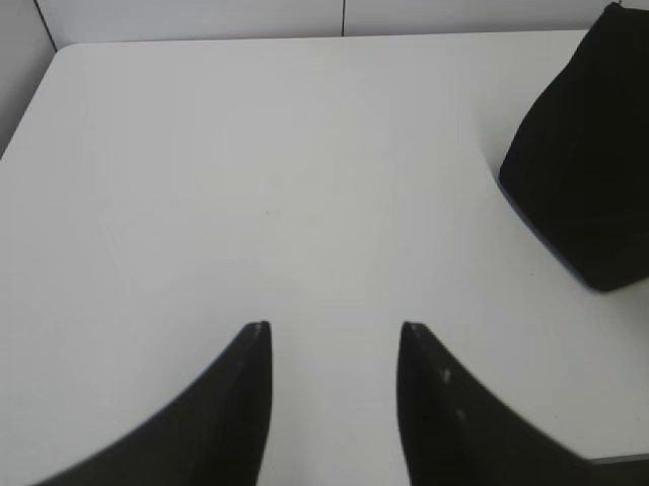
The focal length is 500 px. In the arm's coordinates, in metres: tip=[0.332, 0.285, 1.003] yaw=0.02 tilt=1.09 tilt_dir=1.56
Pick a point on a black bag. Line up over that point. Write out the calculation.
Black bag: at (593, 173)
Where the gripper would land: below the image
Offset right in the image ≈ 0.201 m
Offset up in the image ≈ 0.224 m
Image right, in the arm's axes = (cos(yaw), sin(yaw)) = (cos(0.02), sin(0.02)) = (1.000, 0.020)
Image up, in the arm's axes = (-sin(yaw), cos(yaw)) = (-0.020, 1.000)
Move = offset right * image right + offset up * image up = 0.201 * (1.000, 0.020) + 0.224 * (-0.020, 1.000) = (0.197, 0.228) m
Goal = tip + move = (0.332, 0.285) + (0.197, 0.228) = (0.529, 0.513) m
Distance to move = sqrt(0.197^2 + 0.228^2) = 0.301 m
Lined up before the move (within 0.02 m)? 0.301 >= 0.02, so no
